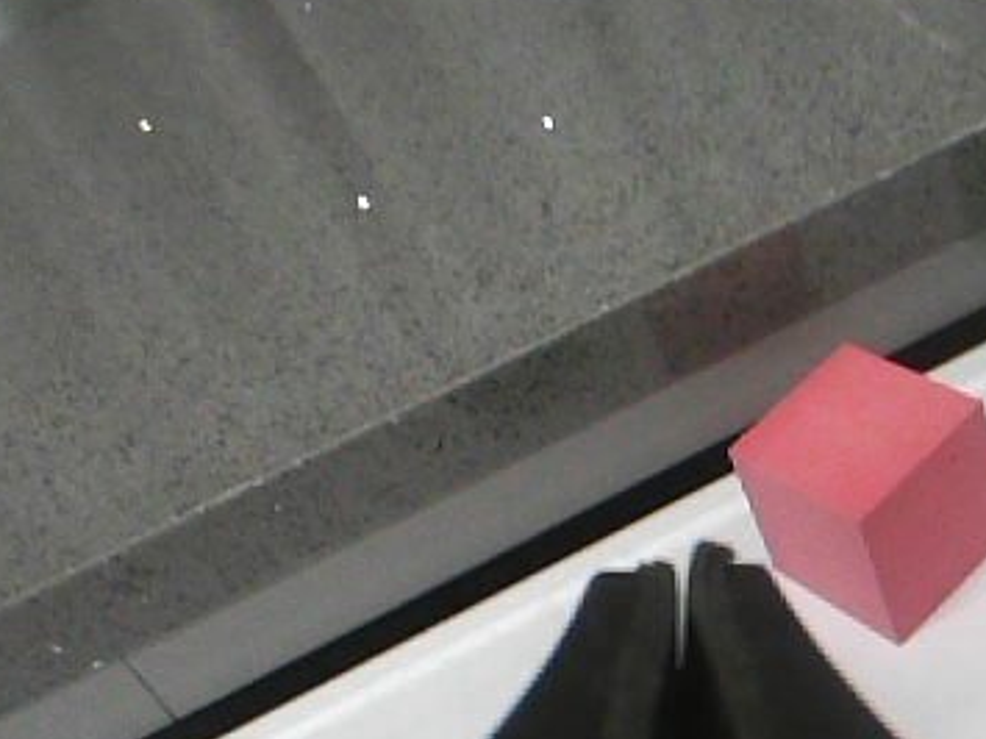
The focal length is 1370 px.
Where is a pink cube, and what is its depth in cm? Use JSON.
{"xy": [870, 473], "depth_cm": 41.8}
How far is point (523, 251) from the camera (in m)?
0.51
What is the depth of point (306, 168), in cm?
63.1
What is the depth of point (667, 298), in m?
0.47
